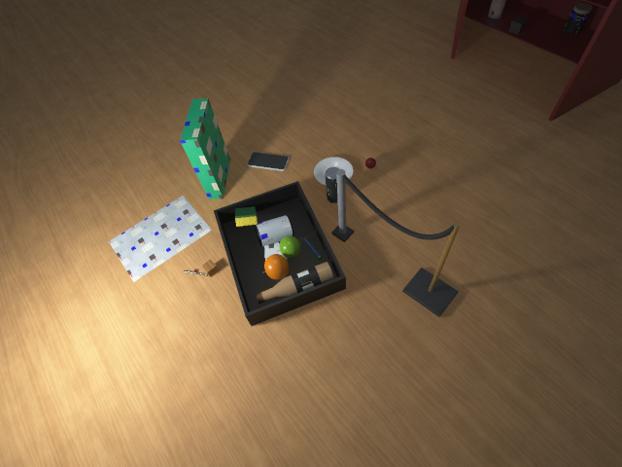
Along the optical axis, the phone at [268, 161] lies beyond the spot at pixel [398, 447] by 1.8 ft.
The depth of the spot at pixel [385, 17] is 6.5 ft.
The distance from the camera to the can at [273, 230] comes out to 3.9 ft.
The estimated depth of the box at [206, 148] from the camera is 4.0 ft.
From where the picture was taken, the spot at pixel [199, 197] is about 4.6 ft away.
